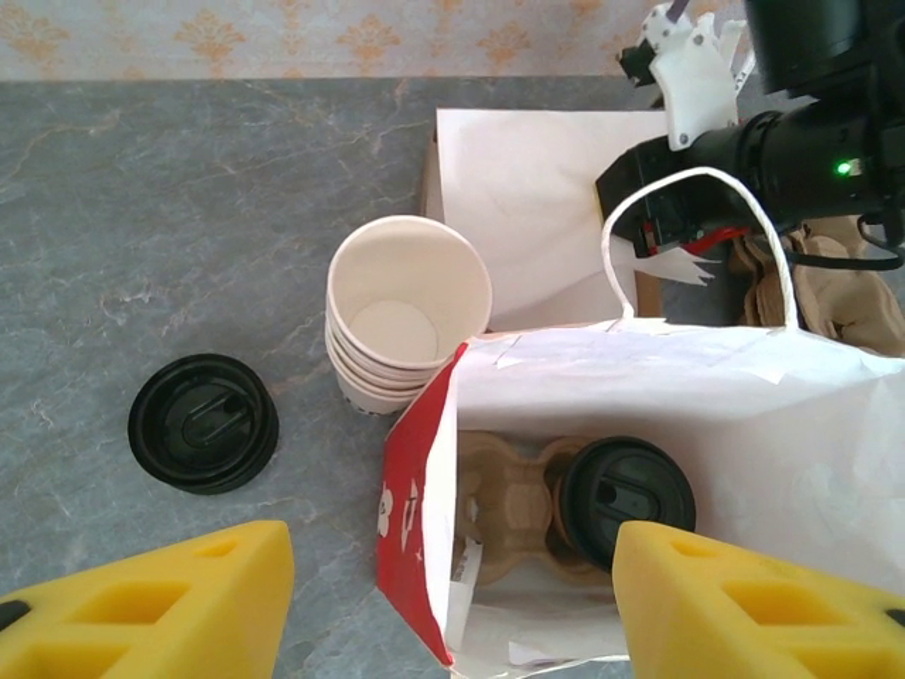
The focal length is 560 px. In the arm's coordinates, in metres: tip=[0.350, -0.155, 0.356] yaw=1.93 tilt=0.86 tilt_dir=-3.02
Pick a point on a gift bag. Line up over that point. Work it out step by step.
Gift bag: at (781, 420)
Where the gripper would land: (332, 556)
Gap right in the image: about 0.229 m
Gap up in the image: about 0.069 m
Image right, in the arm's axes = (cos(yaw), sin(yaw)) = (cos(1.93), sin(1.93)) = (-0.352, 0.936)
Image up, in the arm's axes = (-sin(yaw), cos(yaw)) = (-0.936, -0.352)
Move = gap right * image right + gap up * image up = 0.229 * (-0.352, 0.936) + 0.069 * (-0.936, -0.352) = (-0.145, 0.190) m
Target = tip + move = (0.350, -0.155) + (-0.145, 0.190) = (0.205, 0.035) m
Distance to move = sqrt((-0.145)^2 + 0.190^2) = 0.239 m
Lined up before the move (within 0.02 m)? 0.239 >= 0.02, so no
